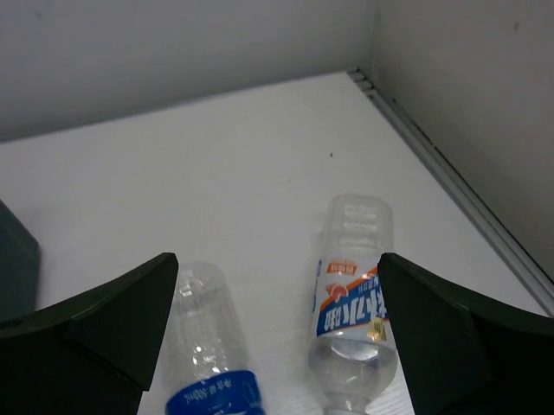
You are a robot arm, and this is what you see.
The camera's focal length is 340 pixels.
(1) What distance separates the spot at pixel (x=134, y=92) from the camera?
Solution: 54 centimeters
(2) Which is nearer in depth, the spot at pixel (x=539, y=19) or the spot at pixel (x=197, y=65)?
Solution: The spot at pixel (x=539, y=19)
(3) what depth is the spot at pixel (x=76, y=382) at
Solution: 8 centimeters
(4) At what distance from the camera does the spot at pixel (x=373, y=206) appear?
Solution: 31 centimeters
